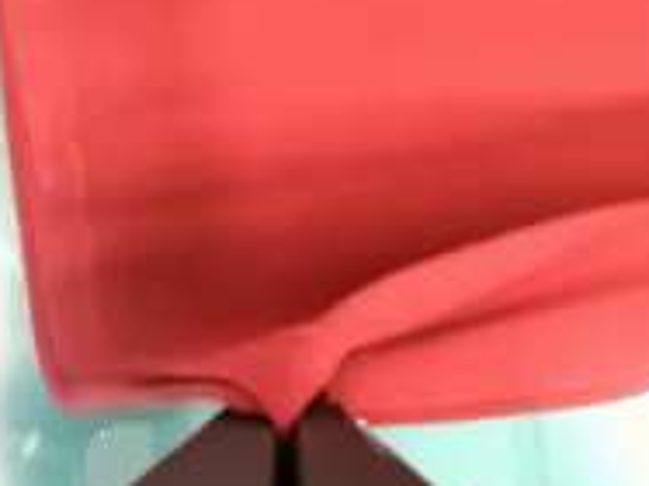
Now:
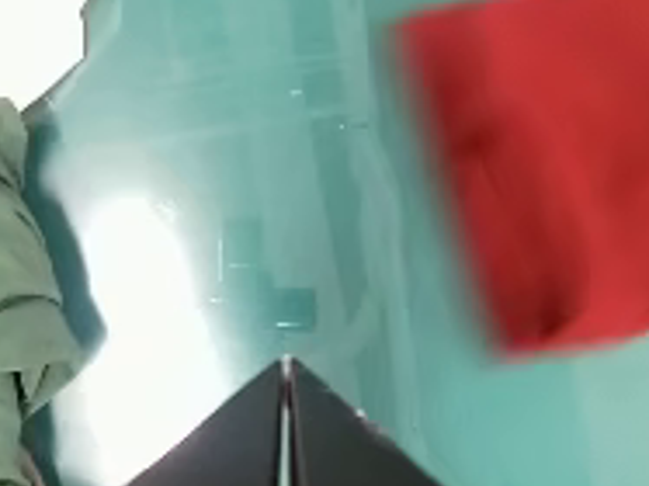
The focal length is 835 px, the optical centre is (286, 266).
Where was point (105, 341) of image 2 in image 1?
out of view
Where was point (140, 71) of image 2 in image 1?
out of view
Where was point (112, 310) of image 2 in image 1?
out of view
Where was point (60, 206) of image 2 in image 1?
out of view
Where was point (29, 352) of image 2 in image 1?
out of view
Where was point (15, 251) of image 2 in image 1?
out of view
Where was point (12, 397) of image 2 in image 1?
out of view
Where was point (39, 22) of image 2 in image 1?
out of view
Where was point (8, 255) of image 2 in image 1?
out of view
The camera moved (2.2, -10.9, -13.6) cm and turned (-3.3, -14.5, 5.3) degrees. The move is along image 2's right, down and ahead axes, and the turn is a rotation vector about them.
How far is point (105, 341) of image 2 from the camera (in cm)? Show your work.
In image 1: out of view, so can't triangulate
Estimated depth ≈ 43.8 cm
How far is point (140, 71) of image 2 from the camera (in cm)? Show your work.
In image 1: out of view, so can't triangulate
Estimated depth ≈ 42.1 cm
